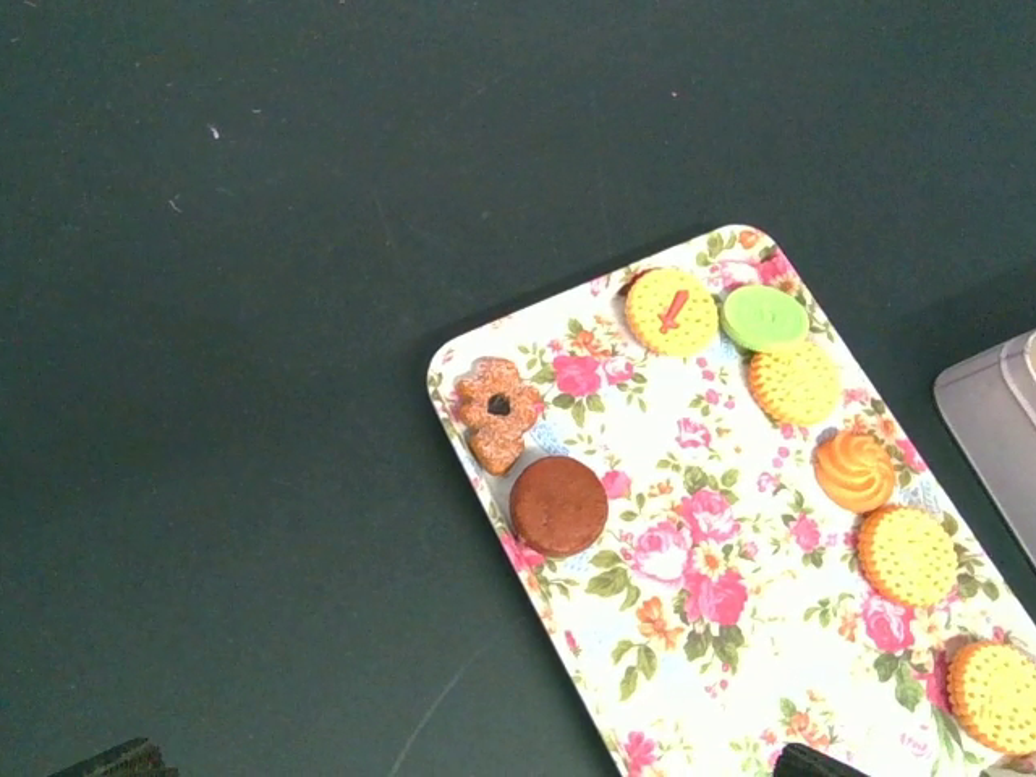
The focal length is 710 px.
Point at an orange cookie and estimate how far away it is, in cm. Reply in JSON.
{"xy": [855, 476], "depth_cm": 34.6}
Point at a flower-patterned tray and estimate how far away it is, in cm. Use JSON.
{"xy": [737, 651], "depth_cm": 31.9}
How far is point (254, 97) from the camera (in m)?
0.381
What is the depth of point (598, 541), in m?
0.325
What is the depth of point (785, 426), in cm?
36.0
